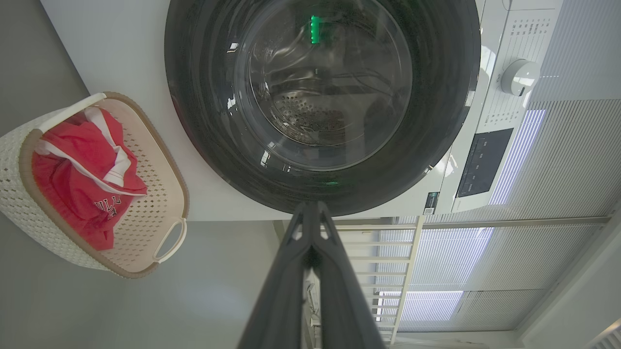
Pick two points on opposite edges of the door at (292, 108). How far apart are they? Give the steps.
Physical span ≈ 49.1 cm
Opposite edges: (176, 108), (464, 108)
Span in pixels = 464 − 176 = 288 px
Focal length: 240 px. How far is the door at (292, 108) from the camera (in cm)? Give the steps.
Depth = focal length × physical span / span in pixels = 240 × 49.1 / 288 = 40.9 cm
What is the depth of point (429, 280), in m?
2.181
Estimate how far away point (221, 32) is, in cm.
36.2
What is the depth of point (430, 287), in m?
2.246
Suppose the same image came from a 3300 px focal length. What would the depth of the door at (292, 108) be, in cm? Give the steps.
Depth = focal length × physical span / span in pixels = 3300 × 49.1 / 288 = 562.6 cm
